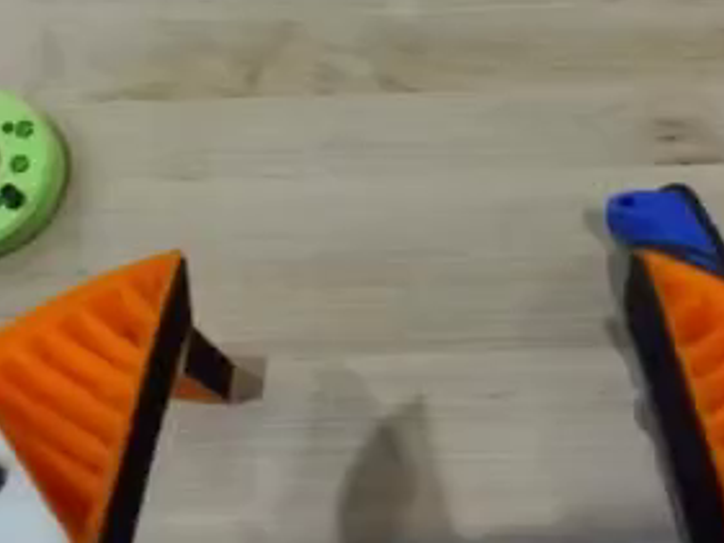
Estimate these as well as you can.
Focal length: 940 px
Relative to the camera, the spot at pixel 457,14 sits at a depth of 495mm.
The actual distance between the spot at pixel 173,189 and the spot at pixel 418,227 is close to 126mm.
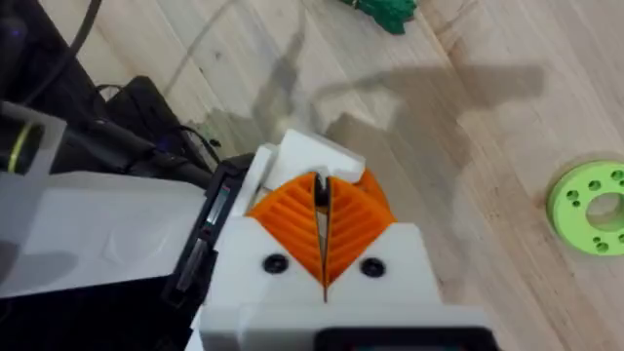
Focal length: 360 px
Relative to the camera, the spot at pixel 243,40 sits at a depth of 383mm.
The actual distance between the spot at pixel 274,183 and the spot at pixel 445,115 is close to 220mm.
